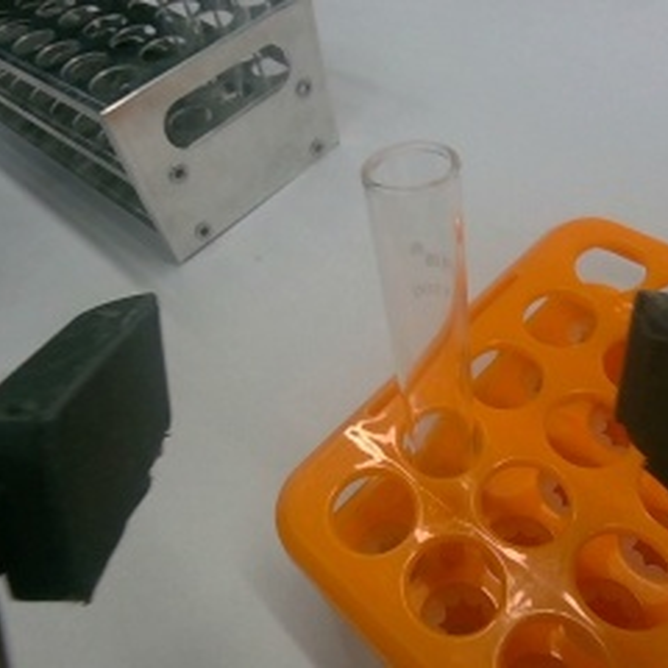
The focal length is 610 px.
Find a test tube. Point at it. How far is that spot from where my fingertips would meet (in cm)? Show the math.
Where the fingertips would meet: at (397, 369), depth ≈ 11.2 cm
Test tube: at (413, 171), depth ≈ 9.5 cm
Ahead = object depth - fingertip depth = 9.5 - 11.2 = -1.7 cm
Right of the fingertips ≈ 0.1 cm
Down from the fingertips ≈ -3.2 cm
Total distance = √(ahead² + right² + down²) = √((-1.7)² + 0.1² + (-3.2)²) = 3.6 cm
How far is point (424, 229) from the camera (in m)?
0.094
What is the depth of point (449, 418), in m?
0.138
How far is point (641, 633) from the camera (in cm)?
10.5
